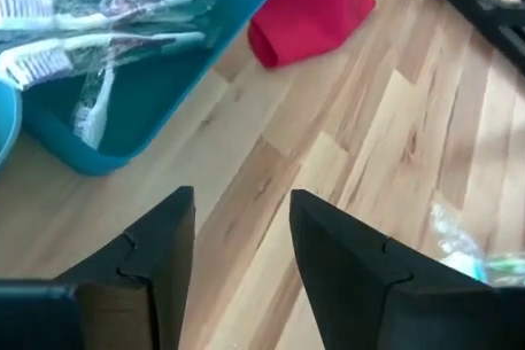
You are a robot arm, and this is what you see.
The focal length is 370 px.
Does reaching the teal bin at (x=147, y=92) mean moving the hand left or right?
left
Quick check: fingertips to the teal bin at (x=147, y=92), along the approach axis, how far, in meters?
0.170
